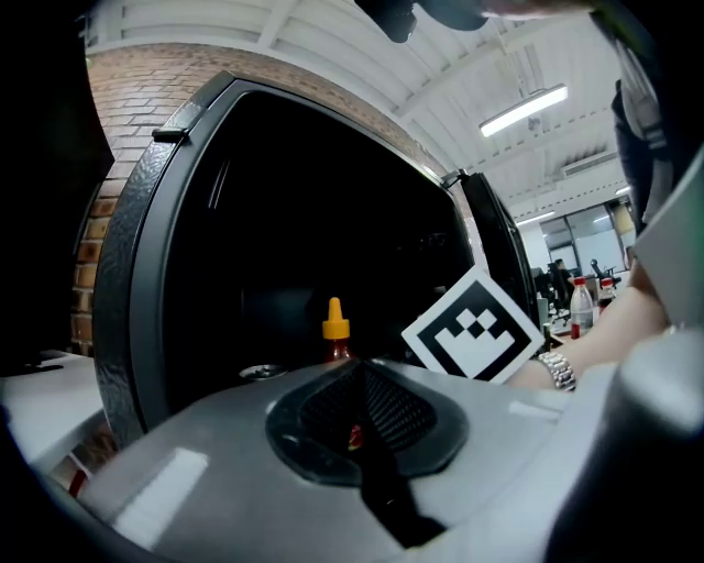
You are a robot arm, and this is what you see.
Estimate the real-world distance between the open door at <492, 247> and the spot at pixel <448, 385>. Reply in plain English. Approximately 24.4cm.
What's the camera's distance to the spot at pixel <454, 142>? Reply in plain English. Maybe 174.2cm.
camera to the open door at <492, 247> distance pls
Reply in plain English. Maybe 21.3cm.
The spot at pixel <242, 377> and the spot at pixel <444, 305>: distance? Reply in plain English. Close to 19.2cm.
